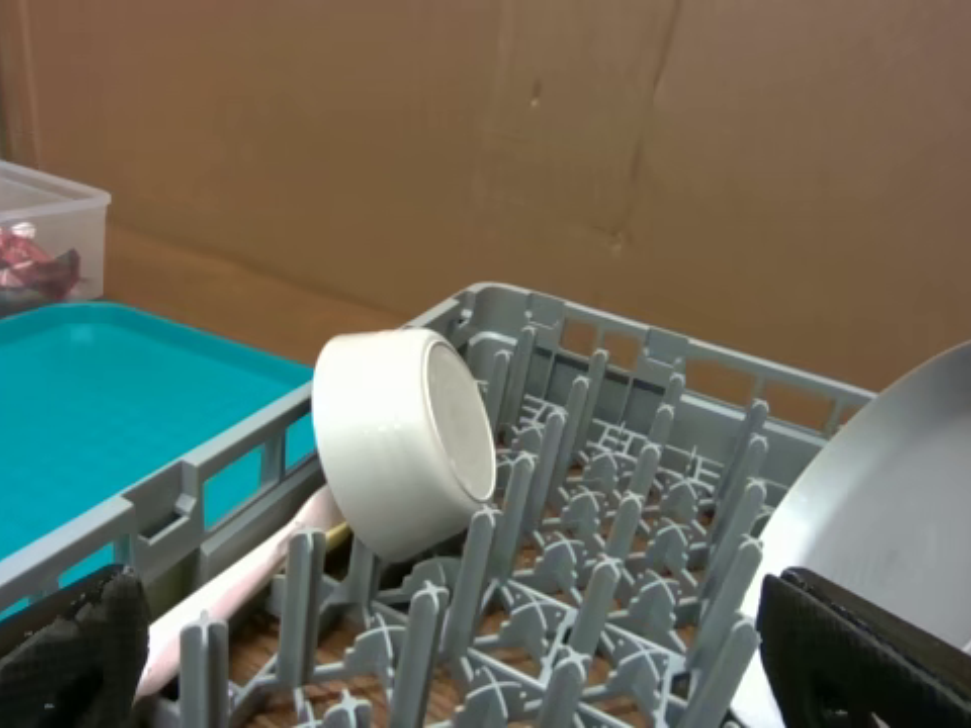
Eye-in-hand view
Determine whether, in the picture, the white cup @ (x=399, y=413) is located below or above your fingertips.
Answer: Above
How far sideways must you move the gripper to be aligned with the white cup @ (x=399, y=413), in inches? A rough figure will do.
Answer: 1 in to the left
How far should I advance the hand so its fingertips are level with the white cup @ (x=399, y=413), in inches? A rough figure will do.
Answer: Approximately 7 in
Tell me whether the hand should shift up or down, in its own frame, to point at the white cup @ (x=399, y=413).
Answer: Down
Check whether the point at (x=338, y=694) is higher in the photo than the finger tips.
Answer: No
